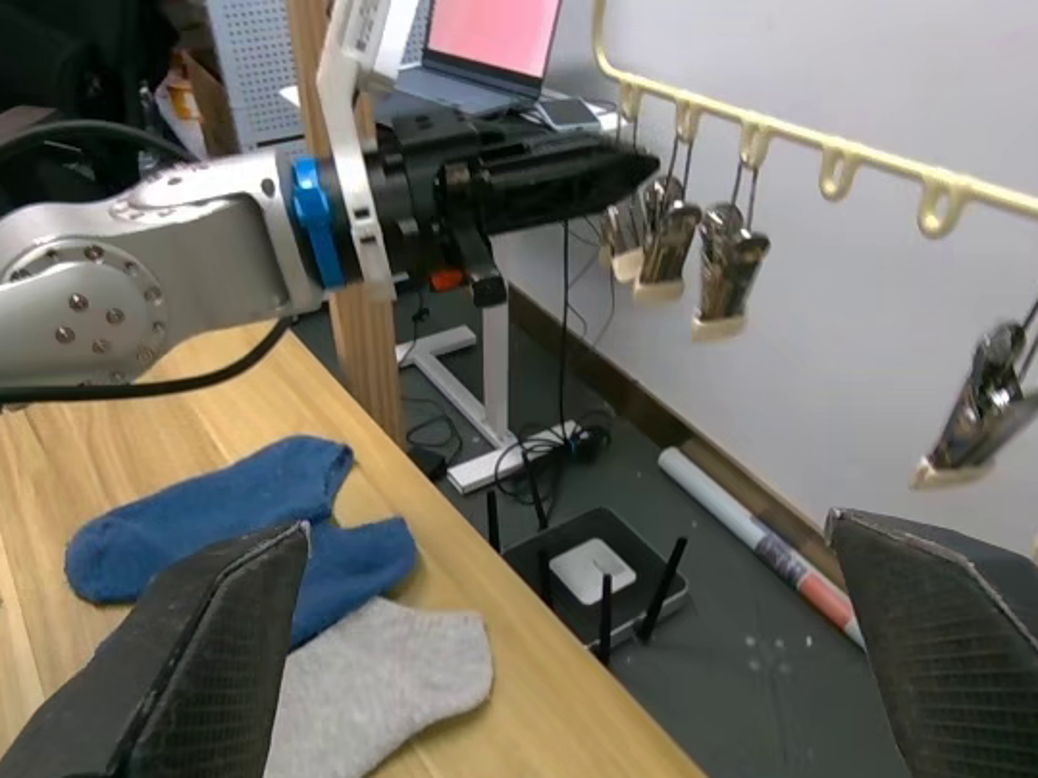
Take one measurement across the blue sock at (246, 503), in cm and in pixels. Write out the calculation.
Physical span ≈ 20.0 cm
Edges: (67, 579), (351, 459)
Span in pixels = sqrt((351 - 67)^2 + (579 - 459)^2) = 308 px
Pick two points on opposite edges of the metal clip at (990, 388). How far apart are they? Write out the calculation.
Physical span ≈ 2.6 cm
Edges: (971, 369), (1025, 424)
Span in pixels = sqrt((1025 - 971)^2 + (424 - 369)^2) = 77 px
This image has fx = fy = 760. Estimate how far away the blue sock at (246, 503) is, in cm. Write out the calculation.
Distance = focal length * physical span / span in pixels = 760 * 20.0 / 308 = 49.4 cm
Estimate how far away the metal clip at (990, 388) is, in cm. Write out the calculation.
Distance = focal length * physical span / span in pixels = 760 * 2.6 / 77 = 25.7 cm
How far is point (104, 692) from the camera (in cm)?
6.4
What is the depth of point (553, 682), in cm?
43.7
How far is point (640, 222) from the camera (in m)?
0.308
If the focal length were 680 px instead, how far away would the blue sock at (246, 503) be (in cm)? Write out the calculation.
Distance = focal length * physical span / span in pixels = 680 * 20.0 / 308 = 44.2 cm
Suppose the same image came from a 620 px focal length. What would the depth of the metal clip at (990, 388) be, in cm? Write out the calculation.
Distance = focal length * physical span / span in pixels = 620 * 2.6 / 77 = 20.9 cm
